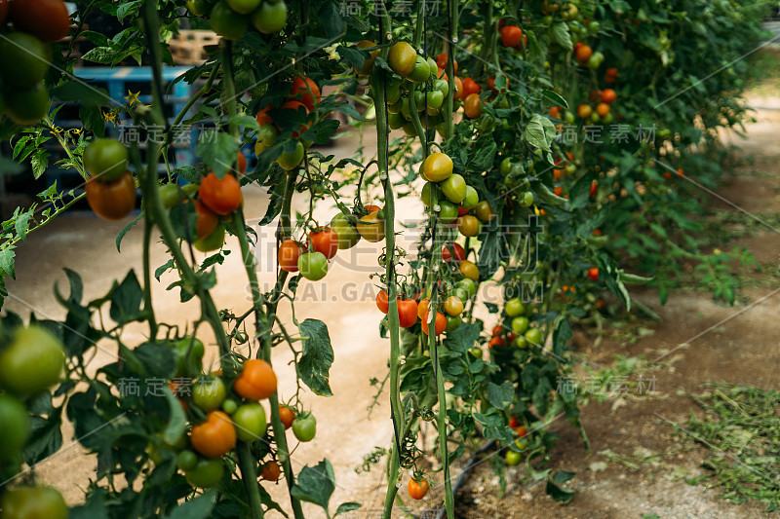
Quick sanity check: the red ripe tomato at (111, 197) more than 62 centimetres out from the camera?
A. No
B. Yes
B.

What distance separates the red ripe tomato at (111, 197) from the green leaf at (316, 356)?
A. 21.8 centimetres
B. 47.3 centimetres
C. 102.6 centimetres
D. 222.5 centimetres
B.

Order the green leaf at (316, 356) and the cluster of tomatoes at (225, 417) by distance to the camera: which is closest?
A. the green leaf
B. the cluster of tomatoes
B.

